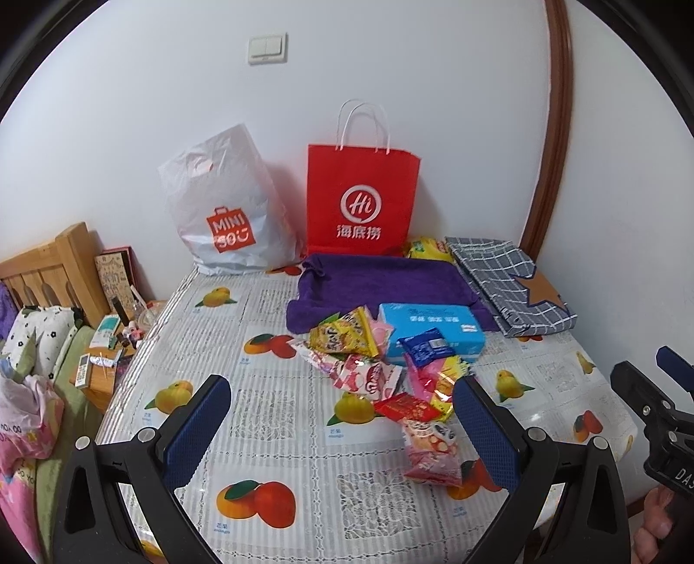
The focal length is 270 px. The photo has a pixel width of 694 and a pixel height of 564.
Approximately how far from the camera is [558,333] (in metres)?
0.455

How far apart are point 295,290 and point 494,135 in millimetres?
662

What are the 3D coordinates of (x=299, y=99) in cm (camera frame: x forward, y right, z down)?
(46.8, -9.8, -45.5)

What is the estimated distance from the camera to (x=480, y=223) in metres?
0.692

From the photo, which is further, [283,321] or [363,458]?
[283,321]

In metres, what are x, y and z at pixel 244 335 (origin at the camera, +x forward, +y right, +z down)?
(0.410, -0.159, 0.055)

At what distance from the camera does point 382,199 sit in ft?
1.733

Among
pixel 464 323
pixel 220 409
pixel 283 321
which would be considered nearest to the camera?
pixel 220 409

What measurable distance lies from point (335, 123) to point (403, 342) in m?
0.503

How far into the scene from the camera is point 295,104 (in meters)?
0.474

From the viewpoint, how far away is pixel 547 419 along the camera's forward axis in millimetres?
284

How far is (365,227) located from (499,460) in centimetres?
54.8

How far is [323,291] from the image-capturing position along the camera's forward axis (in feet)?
1.713

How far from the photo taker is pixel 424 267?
1.987ft

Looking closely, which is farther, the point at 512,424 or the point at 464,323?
the point at 464,323

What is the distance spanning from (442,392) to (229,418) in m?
0.266

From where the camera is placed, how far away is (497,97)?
0.457 meters
